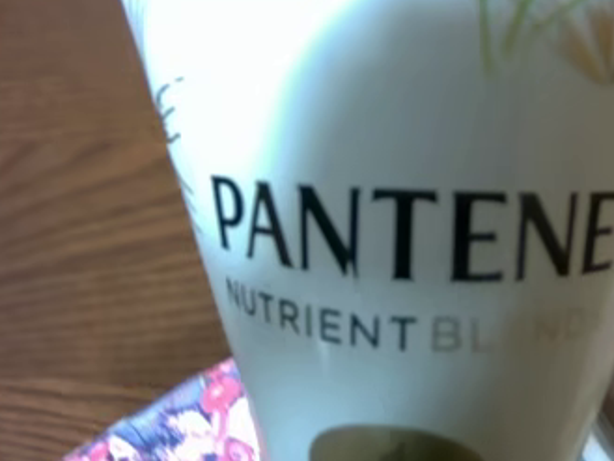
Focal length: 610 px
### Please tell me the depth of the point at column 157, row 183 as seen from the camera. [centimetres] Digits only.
30.2

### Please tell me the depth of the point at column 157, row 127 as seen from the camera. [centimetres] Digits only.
30.4

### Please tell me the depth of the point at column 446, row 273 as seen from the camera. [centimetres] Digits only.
4.8

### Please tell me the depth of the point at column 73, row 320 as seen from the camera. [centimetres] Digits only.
32.0

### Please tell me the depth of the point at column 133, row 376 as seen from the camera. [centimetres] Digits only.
30.2

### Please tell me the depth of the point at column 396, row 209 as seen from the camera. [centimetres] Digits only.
4.8

